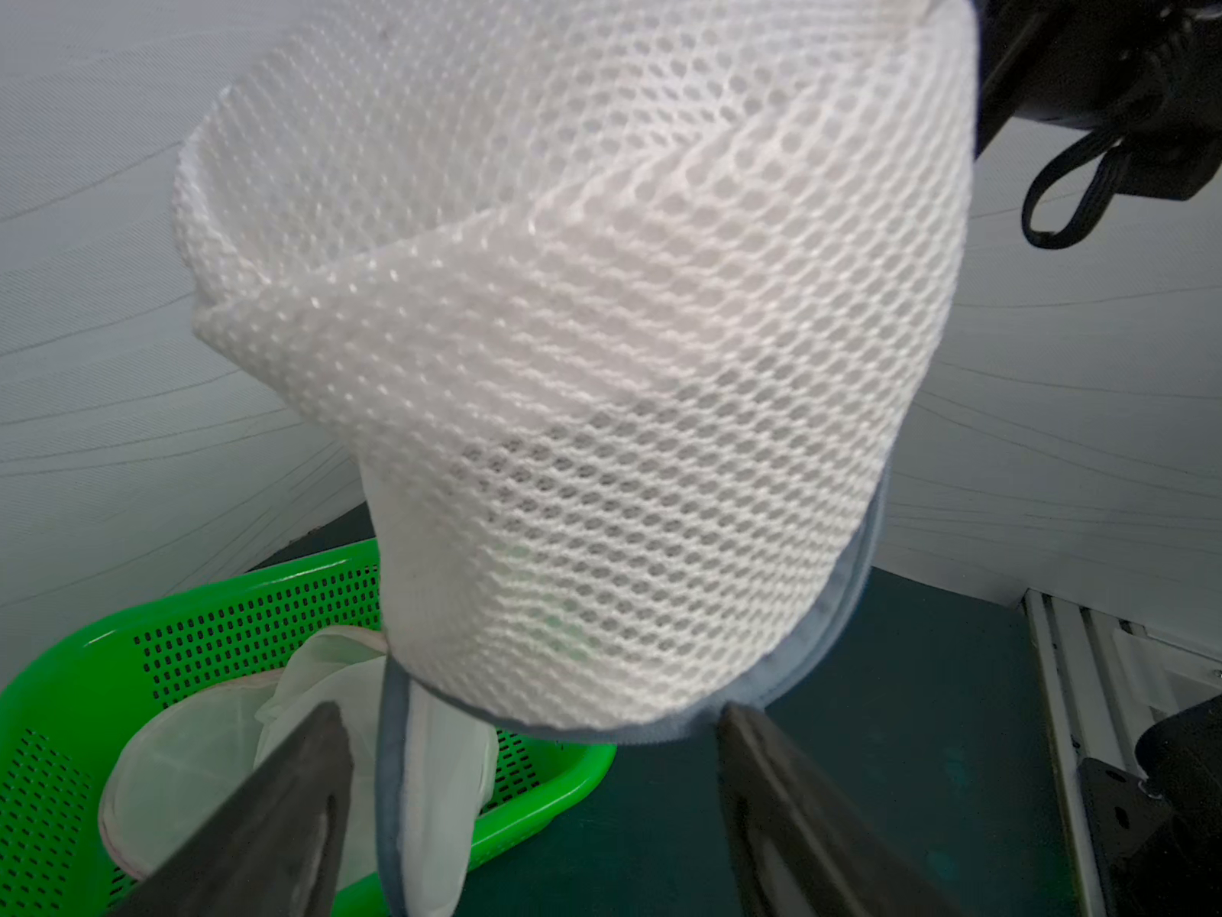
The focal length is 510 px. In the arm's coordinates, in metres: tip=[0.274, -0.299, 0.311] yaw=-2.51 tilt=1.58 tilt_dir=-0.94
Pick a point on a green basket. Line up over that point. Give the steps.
Green basket: pixel (12, 854)
Going straight down, the gripper lands at: (536, 734)
Offset right in the picture: about -0.293 m
Offset up in the picture: about 0.099 m (measured in the arm's xy plane; from this camera angle, the point appears below the landing spot)
Picture right, in the arm's axes = (cos(yaw), sin(yaw)) = (cos(-2.51), sin(-2.51)) = (-0.807, -0.590)
Picture up, in the arm's axes = (-sin(yaw), cos(yaw)) = (0.590, -0.807)
Move = offset right * picture right + offset up * picture up = -0.293 * (-0.807, -0.590) + 0.099 * (0.590, -0.807) = (0.295, 0.093) m
Target = tip + move = (0.274, -0.299) + (0.295, 0.093) = (0.569, -0.206) m
Length of the move = sqrt(0.295^2 + 0.093^2) = 0.309 m
Lined up before moving (within 0.02 m)? 0.309 >= 0.02, so no
